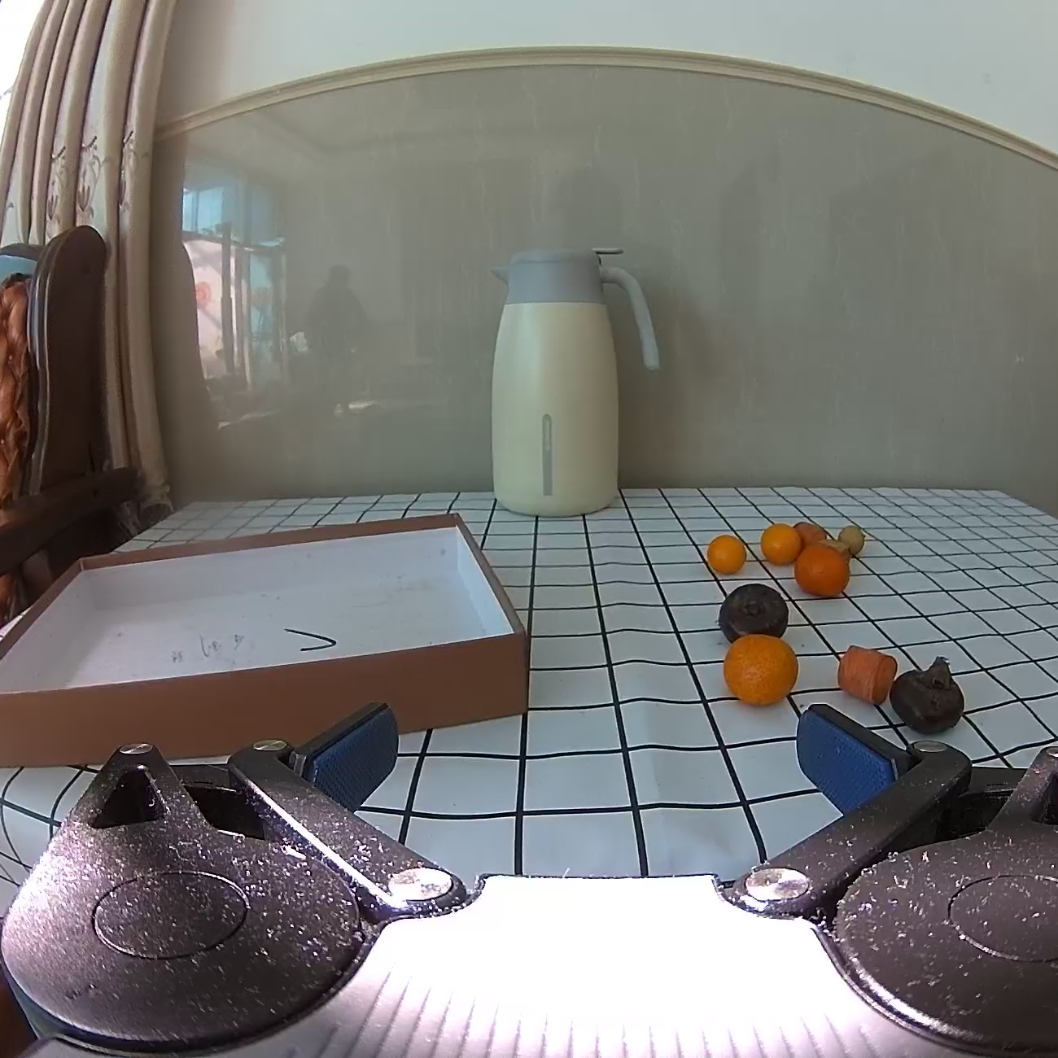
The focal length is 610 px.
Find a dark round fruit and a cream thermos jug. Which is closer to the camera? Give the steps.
Dark round fruit: pixel (753, 612), depth ~ 36.6 cm
Cream thermos jug: pixel (554, 390), depth ~ 57.5 cm
Comparison: 36.6 < 57.5
Closer: dark round fruit
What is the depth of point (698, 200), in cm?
64.0
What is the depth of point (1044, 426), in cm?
75.9
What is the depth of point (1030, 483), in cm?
78.9
